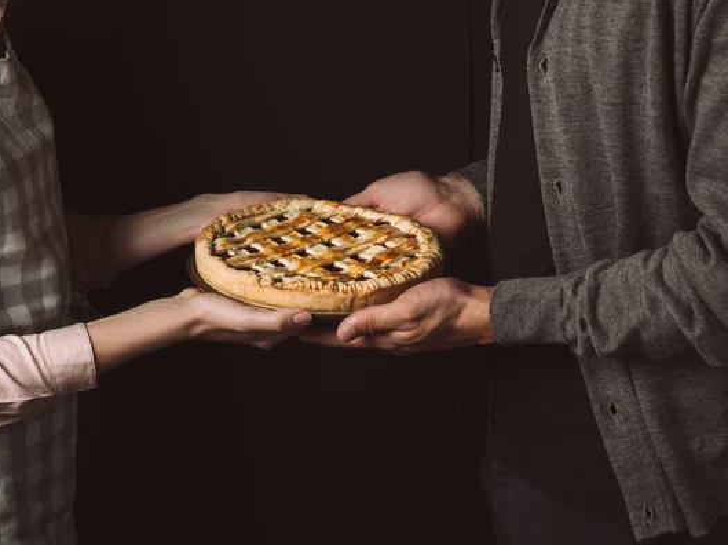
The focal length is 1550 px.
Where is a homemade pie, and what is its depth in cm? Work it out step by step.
Position in the image: (314, 256)
Opposite edges: (196, 253), (441, 256)
Apparent size = √((441 − 196)² + (256 − 253)²) = 245 px
Physical size ≈ 27.0 cm
Depth = focal length × physical size / apparent size = 1550 × 27.0 / 245 = 170.8 cm
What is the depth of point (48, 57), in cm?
202.2
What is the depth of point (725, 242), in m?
1.454
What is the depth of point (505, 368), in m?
1.738
